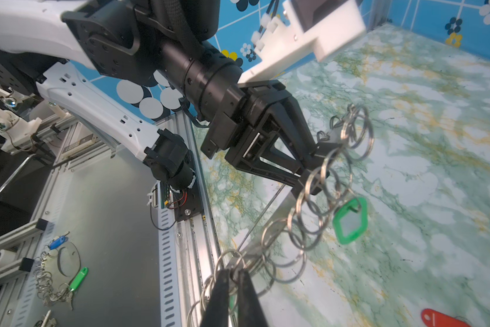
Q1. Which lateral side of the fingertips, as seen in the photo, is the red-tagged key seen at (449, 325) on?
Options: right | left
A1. right

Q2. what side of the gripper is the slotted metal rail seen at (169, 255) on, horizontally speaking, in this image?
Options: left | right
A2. left

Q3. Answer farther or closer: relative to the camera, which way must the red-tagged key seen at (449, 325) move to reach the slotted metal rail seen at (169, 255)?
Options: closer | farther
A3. farther

